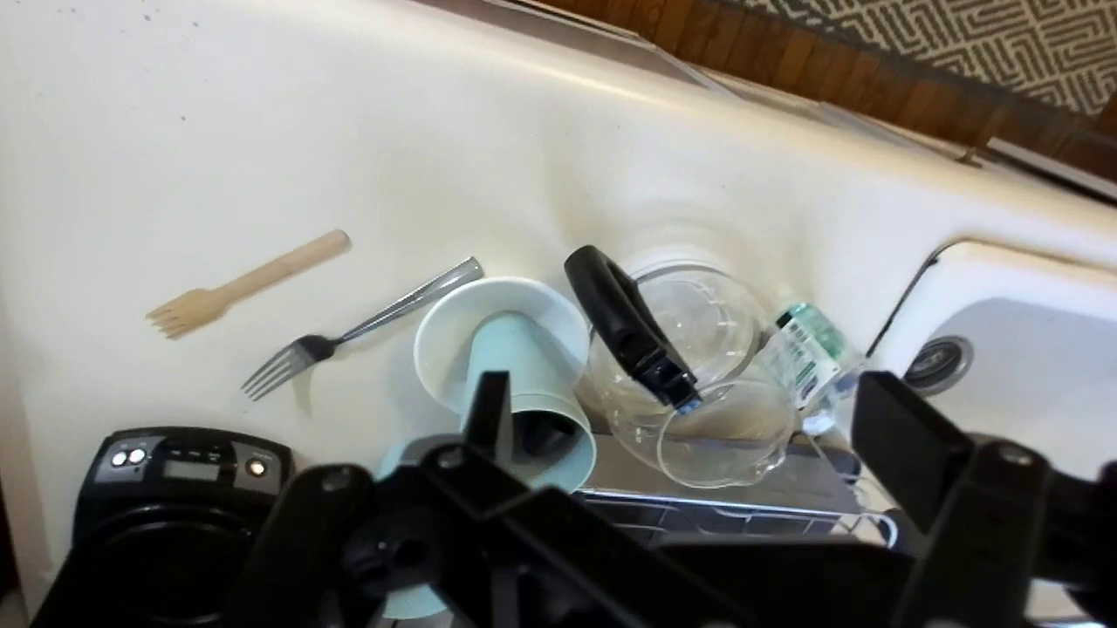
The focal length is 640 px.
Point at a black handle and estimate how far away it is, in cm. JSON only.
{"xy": [606, 293], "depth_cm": 40.7}
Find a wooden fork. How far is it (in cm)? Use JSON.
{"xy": [192, 310], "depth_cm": 47.3}
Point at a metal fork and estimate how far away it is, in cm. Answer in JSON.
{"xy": [311, 350], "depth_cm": 50.3}
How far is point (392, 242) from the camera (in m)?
0.47
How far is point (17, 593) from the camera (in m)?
0.59
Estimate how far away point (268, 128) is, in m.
0.42
